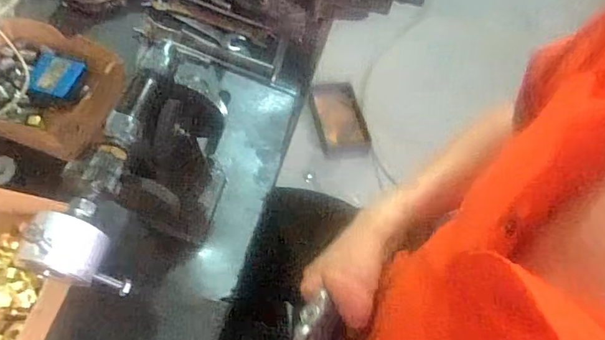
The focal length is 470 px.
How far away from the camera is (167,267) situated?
44.9cm

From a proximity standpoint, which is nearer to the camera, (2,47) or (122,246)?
(122,246)

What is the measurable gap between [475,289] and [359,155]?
39.39 inches

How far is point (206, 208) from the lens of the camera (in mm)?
489

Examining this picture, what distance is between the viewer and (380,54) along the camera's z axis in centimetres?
152.6

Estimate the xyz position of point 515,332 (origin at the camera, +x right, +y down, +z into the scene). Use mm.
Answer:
(104, 79, 233)

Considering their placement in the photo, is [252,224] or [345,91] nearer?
[252,224]

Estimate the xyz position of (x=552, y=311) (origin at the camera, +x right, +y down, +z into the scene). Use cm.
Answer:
(10.0, 5.6, 19.1)

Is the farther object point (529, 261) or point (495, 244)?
point (495, 244)

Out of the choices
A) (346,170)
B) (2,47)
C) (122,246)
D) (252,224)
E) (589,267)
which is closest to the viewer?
(589,267)

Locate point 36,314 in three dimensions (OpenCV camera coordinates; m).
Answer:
(-0.221, 0.120, 0.382)

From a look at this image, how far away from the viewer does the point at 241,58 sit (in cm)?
59.9

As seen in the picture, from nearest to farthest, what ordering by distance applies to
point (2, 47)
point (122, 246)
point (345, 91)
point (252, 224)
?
point (122, 246) < point (252, 224) < point (2, 47) < point (345, 91)

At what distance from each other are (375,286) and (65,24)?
53.1cm

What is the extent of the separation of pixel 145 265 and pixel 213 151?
0.487ft

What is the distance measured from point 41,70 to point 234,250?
30.8 centimetres

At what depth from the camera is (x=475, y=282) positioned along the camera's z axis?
281 millimetres

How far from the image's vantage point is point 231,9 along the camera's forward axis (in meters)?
0.65

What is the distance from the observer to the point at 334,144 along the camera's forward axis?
1.30 metres

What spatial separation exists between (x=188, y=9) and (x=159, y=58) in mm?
321

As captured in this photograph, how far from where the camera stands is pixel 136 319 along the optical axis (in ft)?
1.40

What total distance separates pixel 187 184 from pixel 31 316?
7.30 inches

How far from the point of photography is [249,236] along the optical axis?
48.7cm
